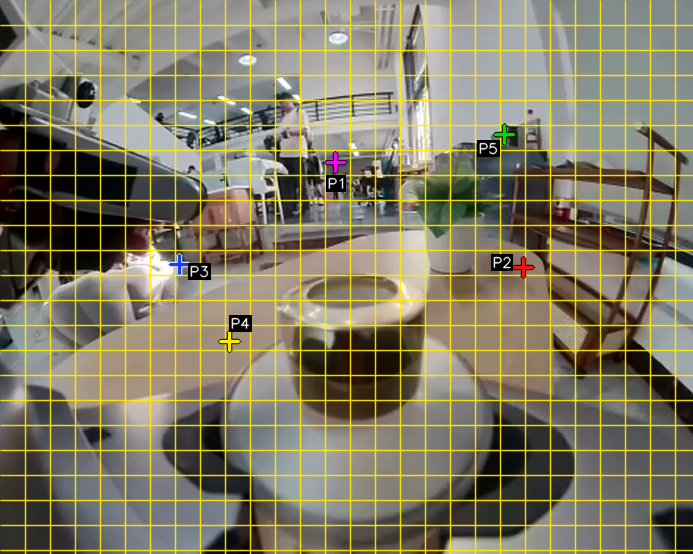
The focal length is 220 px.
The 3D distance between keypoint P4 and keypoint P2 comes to 50.4 cm.
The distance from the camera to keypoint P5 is 100.6 cm.
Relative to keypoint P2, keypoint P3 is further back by 227.1 cm.
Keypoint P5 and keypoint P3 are 368.7 cm apart.
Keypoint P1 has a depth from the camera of 572.8 cm.
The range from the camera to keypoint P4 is 25.0 cm.
